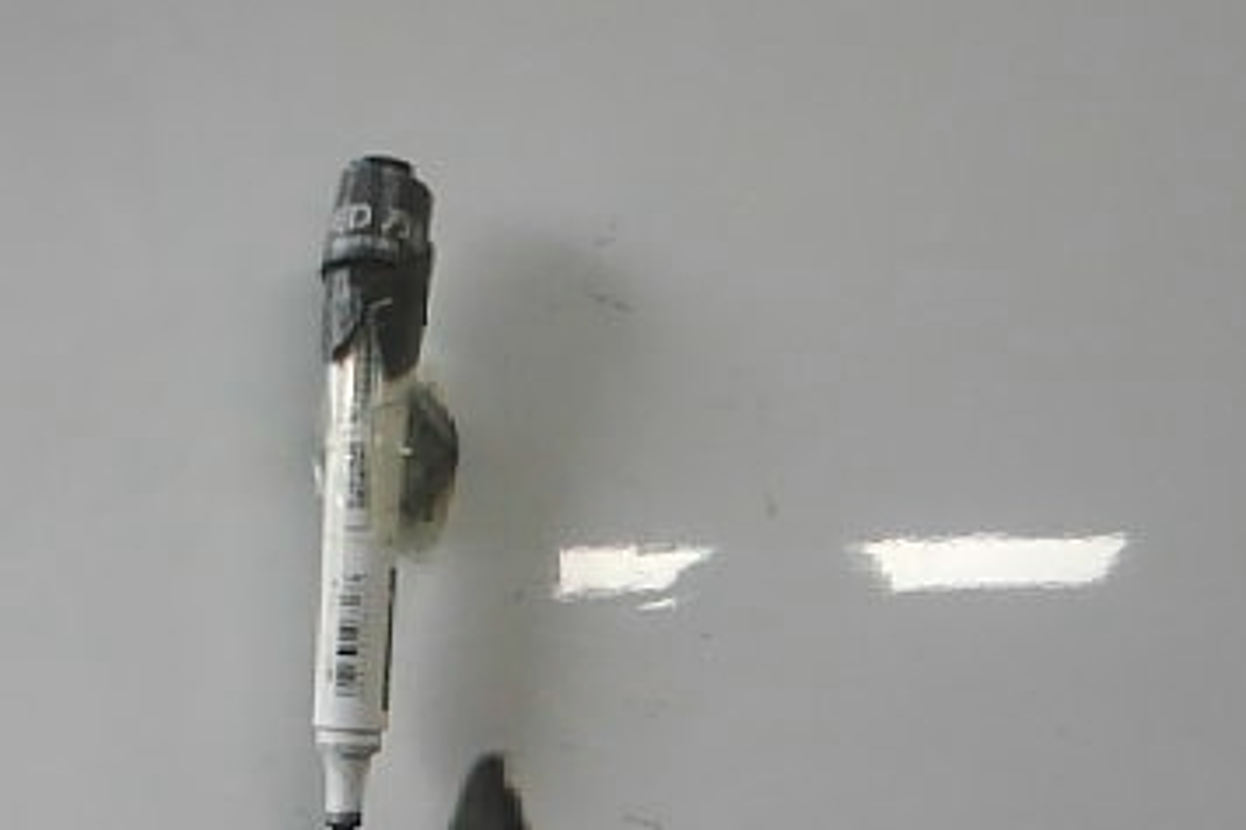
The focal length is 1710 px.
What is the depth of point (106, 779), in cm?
35.3
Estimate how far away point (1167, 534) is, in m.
0.356
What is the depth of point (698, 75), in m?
0.365
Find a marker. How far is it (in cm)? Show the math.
Location: (383, 215)
Opposite edges: (363, 818), (378, 160)
Span in pixels = √((378 − 363)² + (818 − 160)²) = 658 px
Actual span ≈ 12.8 cm
Depth = focal length × actual span / span in pixels = 1710 × 12.8 / 658 = 33.3 cm
